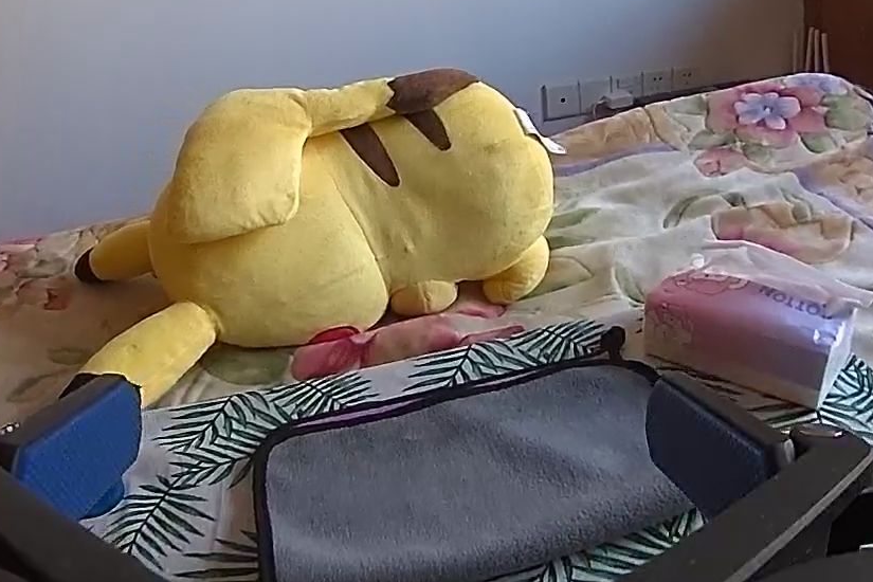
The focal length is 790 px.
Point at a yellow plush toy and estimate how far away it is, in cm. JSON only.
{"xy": [306, 213], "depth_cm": 68.6}
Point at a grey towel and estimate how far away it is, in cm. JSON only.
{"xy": [476, 485], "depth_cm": 48.2}
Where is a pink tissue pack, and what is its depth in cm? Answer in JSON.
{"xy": [752, 317], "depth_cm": 52.5}
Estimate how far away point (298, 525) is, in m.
0.461
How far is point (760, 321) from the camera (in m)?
0.521
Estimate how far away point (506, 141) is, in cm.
72.2
